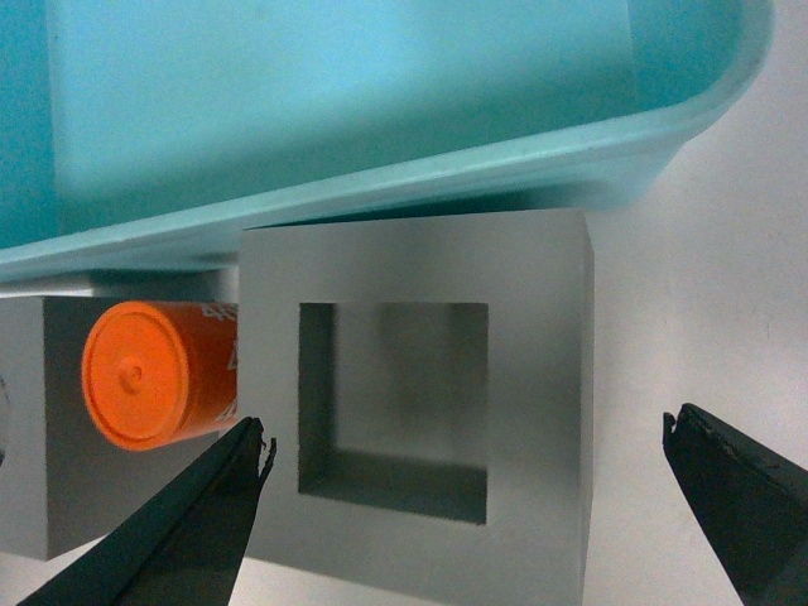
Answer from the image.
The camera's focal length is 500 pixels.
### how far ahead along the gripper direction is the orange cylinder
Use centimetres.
~5.2 centimetres

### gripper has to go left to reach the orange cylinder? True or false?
true

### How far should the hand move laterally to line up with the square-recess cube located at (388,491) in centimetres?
left by 1.3 centimetres

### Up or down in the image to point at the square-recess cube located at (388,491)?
down

